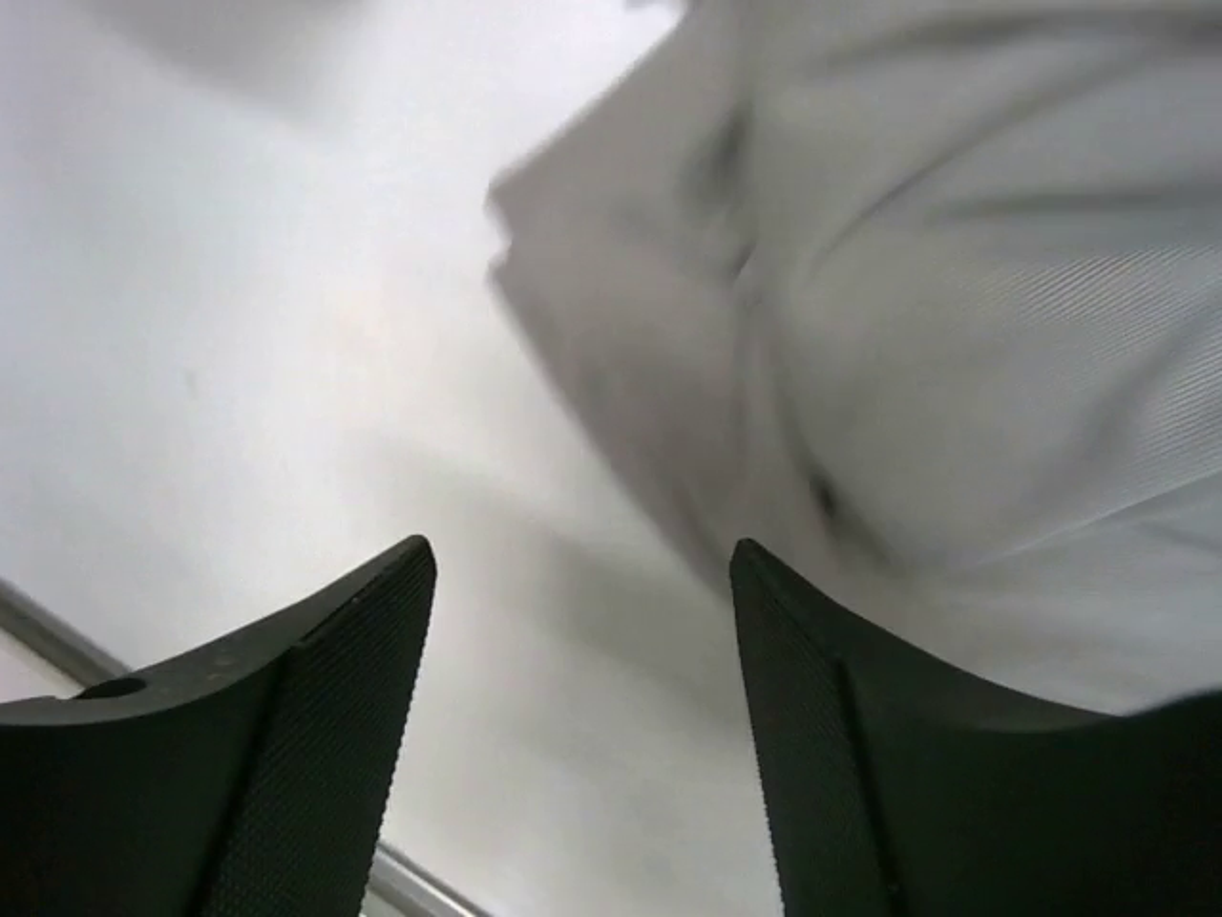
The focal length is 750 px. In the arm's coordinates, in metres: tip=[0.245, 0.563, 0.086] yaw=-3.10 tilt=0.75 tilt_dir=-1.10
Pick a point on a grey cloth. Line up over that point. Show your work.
Grey cloth: at (863, 277)
Going straight down, the gripper lands at: (674, 482)
Offset right in the image: about 0.046 m
Offset up in the image: about 0.056 m
Image right, in the arm's axes = (cos(yaw), sin(yaw)) = (cos(-3.10), sin(-3.10)) = (-0.999, -0.042)
Image up, in the arm's axes = (-sin(yaw), cos(yaw)) = (0.042, -0.999)
Move = offset right * image right + offset up * image up = 0.046 * (-0.999, -0.042) + 0.056 * (0.042, -0.999) = (-0.044, -0.058) m
New position = tip + move = (0.245, 0.563) + (-0.044, -0.058) = (0.201, 0.505) m
Distance to move = sqrt((-0.044)^2 + (-0.058)^2) = 0.073 m
Lined up before moving (within 0.02 m)? 0.073 >= 0.02, so no
